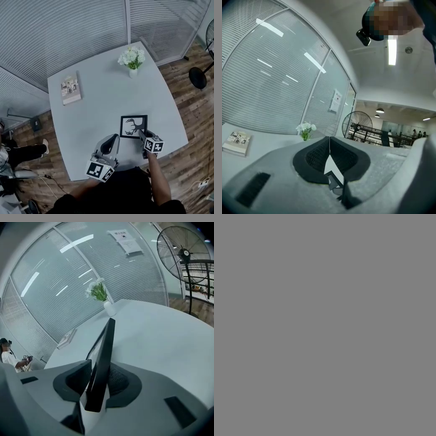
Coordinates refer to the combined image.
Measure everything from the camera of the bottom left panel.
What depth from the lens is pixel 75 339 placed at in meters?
0.496

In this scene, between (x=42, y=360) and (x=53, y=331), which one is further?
(x=42, y=360)

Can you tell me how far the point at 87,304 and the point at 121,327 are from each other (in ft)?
1.987

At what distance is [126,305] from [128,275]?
542 mm

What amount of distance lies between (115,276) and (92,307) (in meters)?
0.488

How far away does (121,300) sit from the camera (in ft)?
2.357

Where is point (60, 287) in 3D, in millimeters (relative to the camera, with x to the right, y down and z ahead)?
(-546, -512, 563)

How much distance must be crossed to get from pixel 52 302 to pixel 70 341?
23.63 inches

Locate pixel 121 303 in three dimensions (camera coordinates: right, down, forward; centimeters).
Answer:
(14.9, -26.4, 62.9)

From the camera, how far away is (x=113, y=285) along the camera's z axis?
2.317 feet

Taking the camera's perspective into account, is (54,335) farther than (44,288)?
Yes

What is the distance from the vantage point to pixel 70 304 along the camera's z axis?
688 mm

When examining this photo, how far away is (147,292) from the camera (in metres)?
0.834

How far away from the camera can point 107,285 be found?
0.693m

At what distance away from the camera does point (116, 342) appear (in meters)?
0.256

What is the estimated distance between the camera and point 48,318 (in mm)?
672

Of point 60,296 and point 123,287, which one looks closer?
point 60,296
